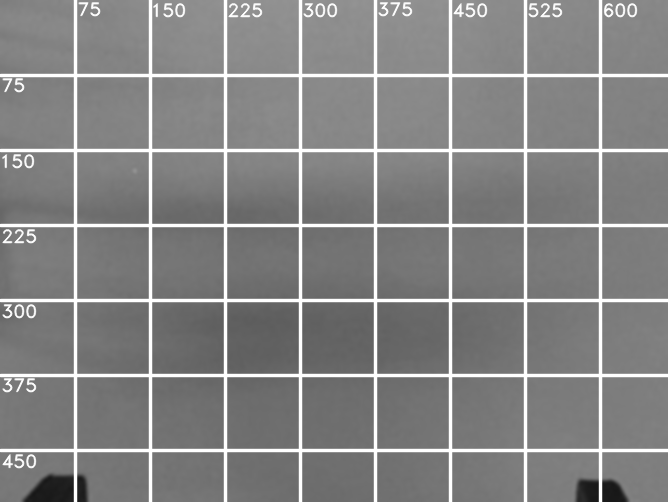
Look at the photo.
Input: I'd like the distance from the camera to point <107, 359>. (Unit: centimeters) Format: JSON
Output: {"estimate_cm": 57.6}
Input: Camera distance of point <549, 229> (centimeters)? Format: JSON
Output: {"estimate_cm": 54.3}
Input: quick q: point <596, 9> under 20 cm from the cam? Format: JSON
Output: {"estimate": false}
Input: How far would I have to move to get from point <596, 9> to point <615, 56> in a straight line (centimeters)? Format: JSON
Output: {"estimate_cm": 3.3}
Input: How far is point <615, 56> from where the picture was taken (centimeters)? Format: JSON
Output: {"estimate_cm": 50.8}
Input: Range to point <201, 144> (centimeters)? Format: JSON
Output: {"estimate_cm": 53.0}
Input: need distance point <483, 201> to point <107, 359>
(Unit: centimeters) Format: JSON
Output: {"estimate_cm": 27.3}
